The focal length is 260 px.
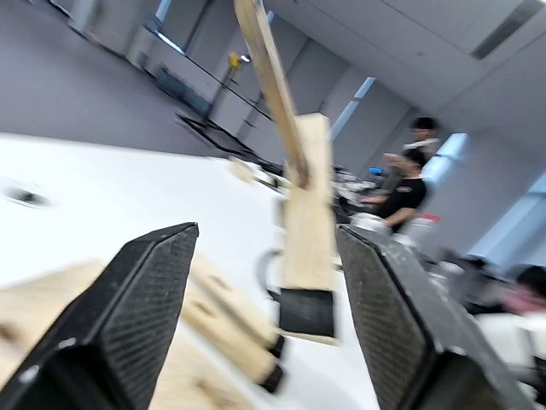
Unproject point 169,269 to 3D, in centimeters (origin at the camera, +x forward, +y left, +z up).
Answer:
(7.6, 3.0, -1.5)

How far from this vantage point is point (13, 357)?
19.6 centimetres

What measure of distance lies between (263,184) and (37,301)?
98.7cm

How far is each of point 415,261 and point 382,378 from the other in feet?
0.098

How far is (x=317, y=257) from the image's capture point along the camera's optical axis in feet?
0.603

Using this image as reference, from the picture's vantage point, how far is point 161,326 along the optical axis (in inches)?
2.81

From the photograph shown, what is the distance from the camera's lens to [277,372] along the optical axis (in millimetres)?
320

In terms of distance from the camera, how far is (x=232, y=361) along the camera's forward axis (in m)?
0.311

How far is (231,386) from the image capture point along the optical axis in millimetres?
264

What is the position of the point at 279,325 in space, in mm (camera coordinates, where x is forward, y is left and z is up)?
(178, -5, -74)

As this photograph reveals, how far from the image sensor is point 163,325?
7.3 centimetres

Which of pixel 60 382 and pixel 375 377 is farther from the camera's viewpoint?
pixel 375 377

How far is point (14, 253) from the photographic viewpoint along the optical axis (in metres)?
0.272

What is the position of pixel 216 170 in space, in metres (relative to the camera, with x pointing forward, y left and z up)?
(0.921, 0.202, 0.171)

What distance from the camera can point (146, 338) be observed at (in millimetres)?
63

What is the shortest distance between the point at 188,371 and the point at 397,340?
25.4cm

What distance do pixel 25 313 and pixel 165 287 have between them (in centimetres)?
23.0

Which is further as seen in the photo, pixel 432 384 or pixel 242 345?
pixel 242 345

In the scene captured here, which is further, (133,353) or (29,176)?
(29,176)

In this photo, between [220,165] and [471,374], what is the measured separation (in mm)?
1010

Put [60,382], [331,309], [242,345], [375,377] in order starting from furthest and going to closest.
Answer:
[242,345], [331,309], [375,377], [60,382]

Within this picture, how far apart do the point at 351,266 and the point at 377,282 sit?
0.017 meters

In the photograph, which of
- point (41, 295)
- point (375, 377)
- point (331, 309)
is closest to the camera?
point (375, 377)
